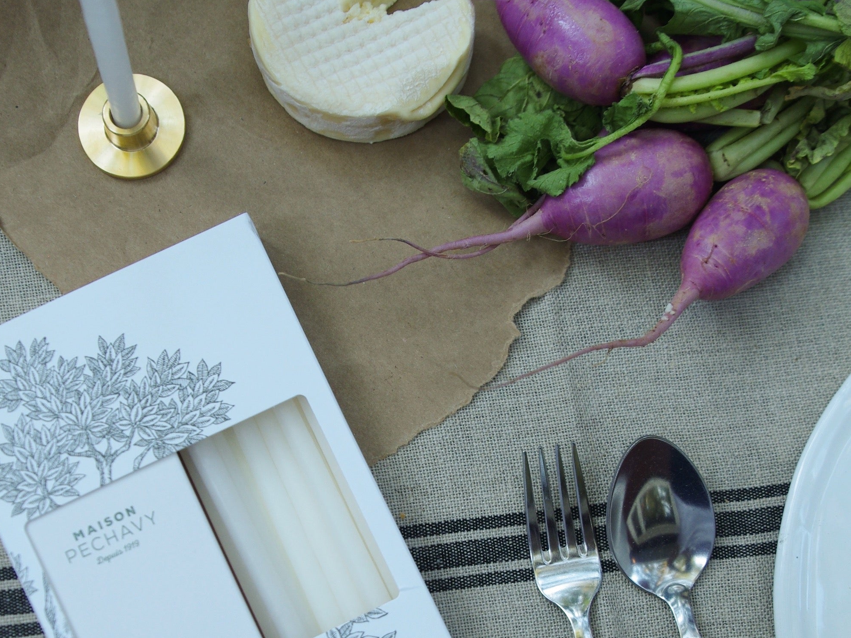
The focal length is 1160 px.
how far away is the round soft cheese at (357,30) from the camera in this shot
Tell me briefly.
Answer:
About 0.452m from the camera.
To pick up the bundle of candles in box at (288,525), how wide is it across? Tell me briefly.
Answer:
About 0.050m.
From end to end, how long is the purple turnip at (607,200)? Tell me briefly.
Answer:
Approximately 0.138m.
